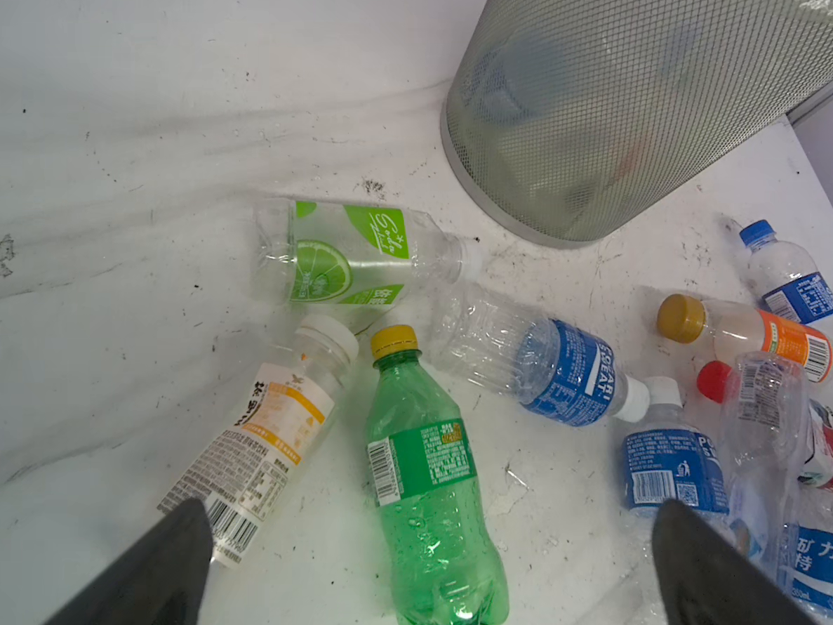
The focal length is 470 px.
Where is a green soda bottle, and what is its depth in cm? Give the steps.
Pixel: (451, 596)
Edges: (377, 495), (476, 477)
Apparent size = √((476 - 377)² + (495 - 477)²) = 101 px
Actual size ≈ 5.5 cm
Depth = focal length · actual size / apparent size = 470 · 5.5 / 101 = 25.6 cm
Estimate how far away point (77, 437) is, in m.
0.255
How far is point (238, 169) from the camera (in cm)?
36.1
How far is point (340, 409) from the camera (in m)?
0.311
